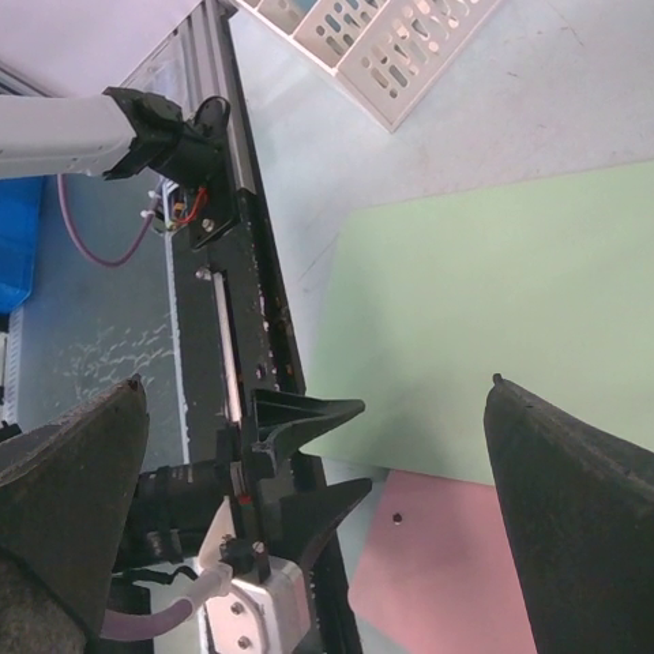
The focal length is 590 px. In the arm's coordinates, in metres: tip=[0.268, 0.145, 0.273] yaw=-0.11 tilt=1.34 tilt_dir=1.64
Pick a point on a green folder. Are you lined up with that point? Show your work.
Green folder: pixel (574, 282)
Spot straight below the gripper: (584, 489)
Offset right in the picture ~ 0.015 m
Offset up in the picture ~ 0.131 m
Picture right, in the arm's axes = (cos(yaw), sin(yaw)) = (cos(-0.11), sin(-0.11)) = (0.994, -0.110)
Picture up, in the arm's axes = (-sin(yaw), cos(yaw)) = (0.110, 0.994)
Move = offset right * picture right + offset up * picture up = 0.015 * (0.994, -0.110) + 0.131 * (0.110, 0.994) = (0.029, 0.129) m
New position = tip + move = (0.268, 0.145) + (0.029, 0.129) = (0.297, 0.274) m
Distance to move = sqrt(0.029**2 + 0.129**2) = 0.132 m
Lined up (within 0.02 m)? 0.132 >= 0.02, so no
